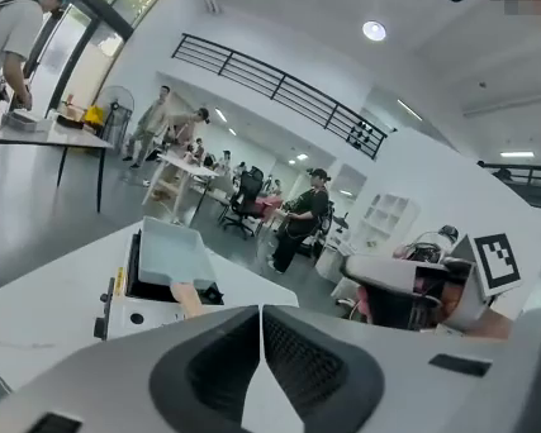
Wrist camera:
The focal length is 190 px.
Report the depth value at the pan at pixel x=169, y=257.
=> Depth: 418 mm.
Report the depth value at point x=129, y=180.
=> Depth: 2722 mm.
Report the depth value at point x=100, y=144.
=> Depth: 1267 mm.
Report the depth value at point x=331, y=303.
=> Depth: 2584 mm.
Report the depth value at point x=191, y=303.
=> Depth: 284 mm.
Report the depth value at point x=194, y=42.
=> Depth: 3612 mm.
